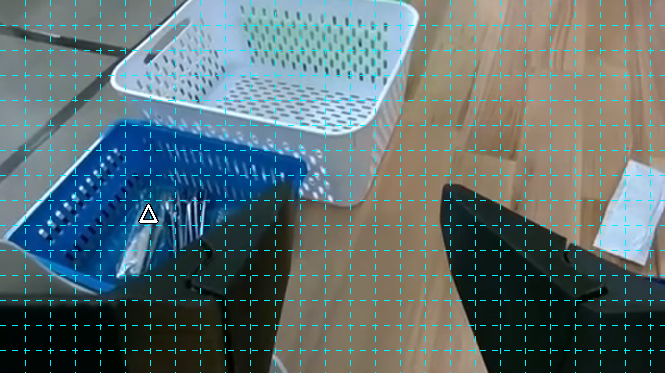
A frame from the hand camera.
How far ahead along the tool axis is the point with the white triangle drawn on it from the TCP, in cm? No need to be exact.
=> approx. 19 centimetres
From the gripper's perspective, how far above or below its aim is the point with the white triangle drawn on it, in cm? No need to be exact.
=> down 11 centimetres
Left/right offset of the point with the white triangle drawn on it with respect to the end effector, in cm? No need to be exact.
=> left 14 centimetres
